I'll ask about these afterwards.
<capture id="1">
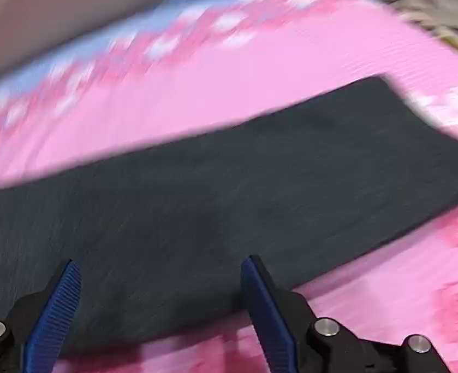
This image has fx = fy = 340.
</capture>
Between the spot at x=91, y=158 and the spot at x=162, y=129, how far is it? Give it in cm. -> It's about 5.8 centimeters.
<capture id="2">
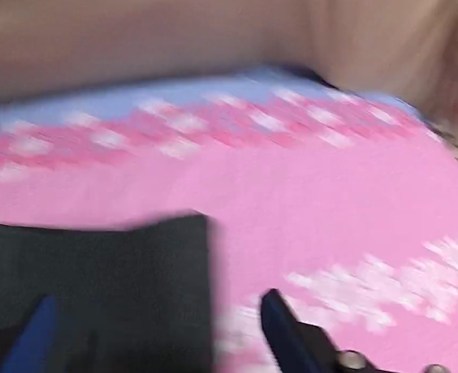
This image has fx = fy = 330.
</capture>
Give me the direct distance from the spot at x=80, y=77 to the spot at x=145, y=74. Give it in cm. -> roughly 9.6 centimeters
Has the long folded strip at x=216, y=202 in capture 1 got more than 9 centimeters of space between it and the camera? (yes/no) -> yes
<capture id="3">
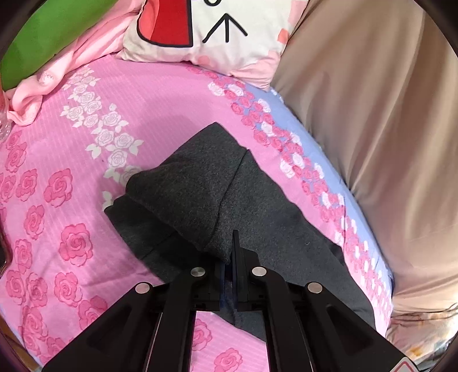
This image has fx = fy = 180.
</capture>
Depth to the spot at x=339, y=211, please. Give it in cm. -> The spot at x=339, y=211 sits about 36.1 centimeters away.
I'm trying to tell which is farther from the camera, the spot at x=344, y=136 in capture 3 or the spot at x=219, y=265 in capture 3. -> Farther: the spot at x=344, y=136 in capture 3
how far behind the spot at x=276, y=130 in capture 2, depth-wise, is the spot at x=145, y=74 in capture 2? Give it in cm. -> Just about 6.7 centimeters.
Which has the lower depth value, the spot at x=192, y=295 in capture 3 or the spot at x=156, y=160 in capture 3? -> The closer one is the spot at x=192, y=295 in capture 3.
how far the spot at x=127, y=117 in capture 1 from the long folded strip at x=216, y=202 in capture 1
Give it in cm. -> I'd say 13.2 centimeters.
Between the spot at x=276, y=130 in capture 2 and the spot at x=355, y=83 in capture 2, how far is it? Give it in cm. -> About 20.9 centimeters.
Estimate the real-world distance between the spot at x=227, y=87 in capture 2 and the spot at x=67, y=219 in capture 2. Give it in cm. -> I get 31.0 centimeters.
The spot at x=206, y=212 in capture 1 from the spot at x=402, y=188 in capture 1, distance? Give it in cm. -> I get 11.1 centimeters.
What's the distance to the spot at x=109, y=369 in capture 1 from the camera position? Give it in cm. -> The depth is 12.9 centimeters.
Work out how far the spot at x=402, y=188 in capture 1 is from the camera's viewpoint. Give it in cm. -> The camera is 16.8 centimeters from the spot at x=402, y=188 in capture 1.
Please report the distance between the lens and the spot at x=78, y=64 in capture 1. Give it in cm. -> The depth is 38.3 centimeters.
